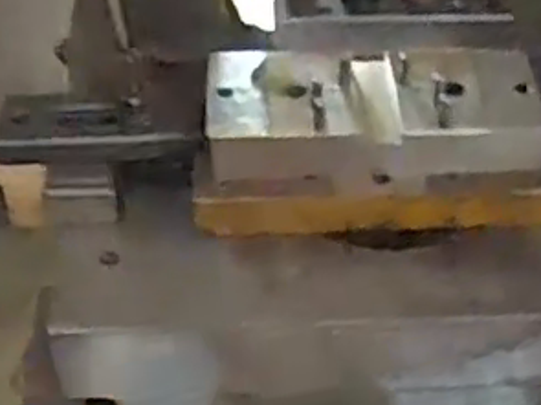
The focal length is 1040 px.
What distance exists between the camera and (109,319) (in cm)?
57.4

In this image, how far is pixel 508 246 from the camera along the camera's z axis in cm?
56.8

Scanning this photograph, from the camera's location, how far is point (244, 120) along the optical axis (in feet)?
1.86

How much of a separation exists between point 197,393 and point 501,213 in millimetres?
199

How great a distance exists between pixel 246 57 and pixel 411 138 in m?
0.11

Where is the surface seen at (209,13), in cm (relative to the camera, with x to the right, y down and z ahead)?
(-3.8, -12.0, 66.7)

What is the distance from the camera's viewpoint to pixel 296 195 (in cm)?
57.4

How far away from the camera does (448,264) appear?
0.58 metres

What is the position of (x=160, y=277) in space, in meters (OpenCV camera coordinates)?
(-0.061, 0.042, 0.580)

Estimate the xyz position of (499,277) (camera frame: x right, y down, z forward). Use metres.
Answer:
(0.127, 0.042, 0.568)

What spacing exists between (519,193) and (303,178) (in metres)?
0.12

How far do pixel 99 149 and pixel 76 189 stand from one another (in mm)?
25

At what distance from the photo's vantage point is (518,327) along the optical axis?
1.748 feet

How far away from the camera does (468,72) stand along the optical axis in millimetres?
593

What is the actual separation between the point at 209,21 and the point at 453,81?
17.0 cm

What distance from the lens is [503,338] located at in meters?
0.54

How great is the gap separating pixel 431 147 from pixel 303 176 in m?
0.07

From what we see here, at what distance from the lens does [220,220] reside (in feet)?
1.89
